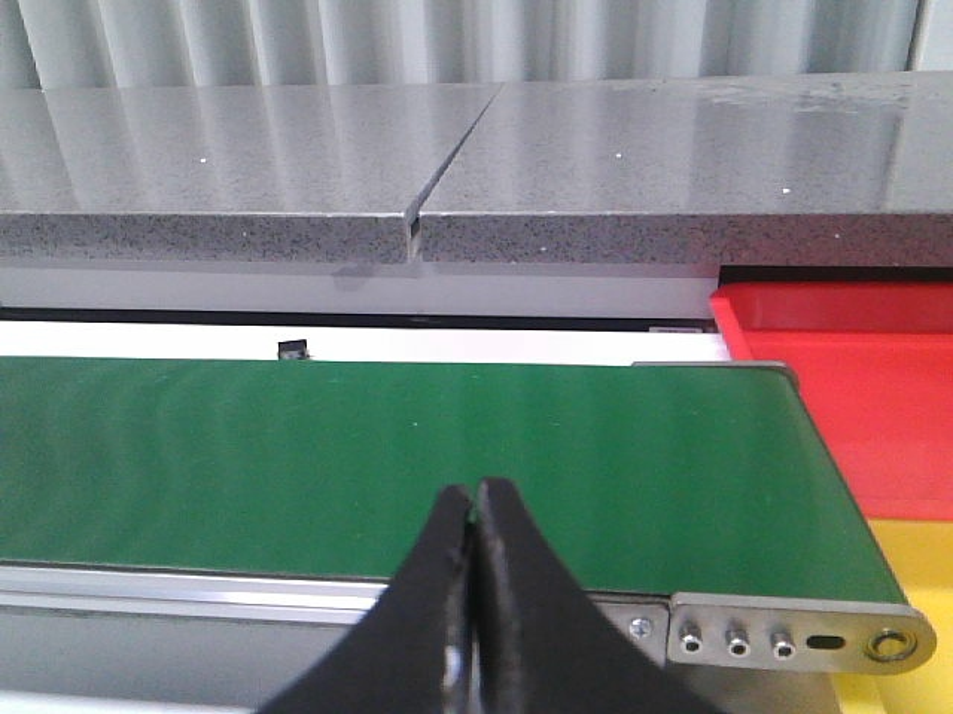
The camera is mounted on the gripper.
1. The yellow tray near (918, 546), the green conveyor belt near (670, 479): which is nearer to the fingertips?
green conveyor belt
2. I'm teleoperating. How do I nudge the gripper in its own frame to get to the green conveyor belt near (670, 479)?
75 mm right, then 84 mm down, then 157 mm forward
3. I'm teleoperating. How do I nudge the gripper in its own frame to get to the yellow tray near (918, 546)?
190 mm right, then 127 mm down, then 174 mm forward
